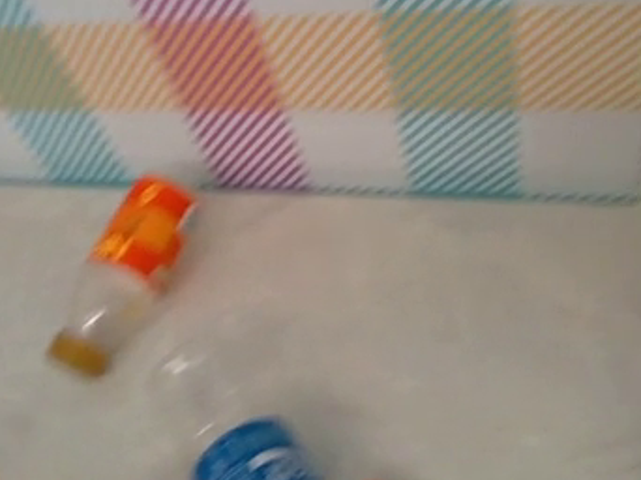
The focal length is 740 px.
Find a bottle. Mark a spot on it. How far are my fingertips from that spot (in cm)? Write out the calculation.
Where the fingertips would meet: at (355, 454), depth ~ 9.3 cm
Bottle: at (134, 257), depth ~ 53.2 cm
Ahead = object depth - fingertip depth = 53.2 - 9.3 = 43.9 cm
Right of the fingertips ~ -15.3 cm
Down from the fingertips ~ 2.3 cm
Total distance = sqrt(ahead**2 + right**2 + down**2) = sqrt(43.9**2 + (-15.3)**2 + 2.3**2) = 46.5 cm
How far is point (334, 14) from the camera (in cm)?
49.0
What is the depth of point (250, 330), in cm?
53.4
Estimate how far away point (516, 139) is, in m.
0.542
